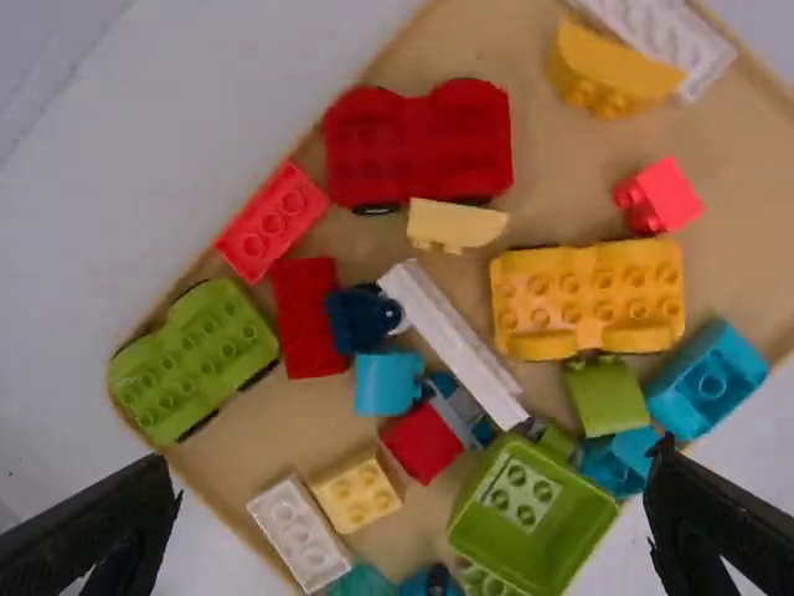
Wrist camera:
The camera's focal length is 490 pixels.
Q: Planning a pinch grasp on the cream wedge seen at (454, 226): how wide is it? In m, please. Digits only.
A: 0.025
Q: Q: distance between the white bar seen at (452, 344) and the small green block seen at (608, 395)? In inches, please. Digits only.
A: 3.4
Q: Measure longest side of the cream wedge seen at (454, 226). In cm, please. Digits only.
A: 4.5
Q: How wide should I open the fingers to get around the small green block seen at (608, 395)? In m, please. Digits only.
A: 0.033
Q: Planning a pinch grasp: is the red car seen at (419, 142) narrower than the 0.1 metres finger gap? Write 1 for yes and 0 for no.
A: 1
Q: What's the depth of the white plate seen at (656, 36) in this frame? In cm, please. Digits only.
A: 24.3
